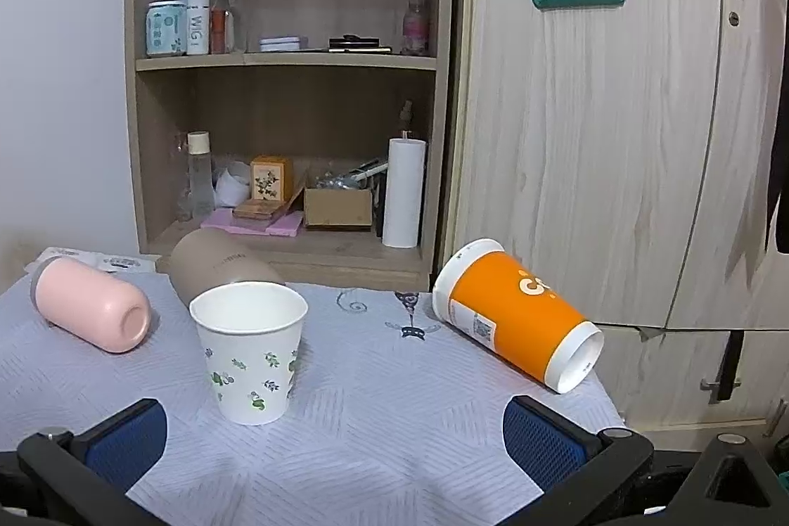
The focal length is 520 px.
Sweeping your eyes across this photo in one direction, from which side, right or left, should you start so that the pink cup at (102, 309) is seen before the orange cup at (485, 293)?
Left
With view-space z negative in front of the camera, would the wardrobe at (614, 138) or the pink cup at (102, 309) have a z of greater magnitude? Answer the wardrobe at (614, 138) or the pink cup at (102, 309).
The wardrobe
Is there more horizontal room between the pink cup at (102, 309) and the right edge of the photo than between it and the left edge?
Yes
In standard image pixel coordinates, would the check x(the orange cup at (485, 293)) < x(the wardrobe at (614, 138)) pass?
Yes
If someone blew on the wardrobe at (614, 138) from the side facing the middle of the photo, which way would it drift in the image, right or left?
Right
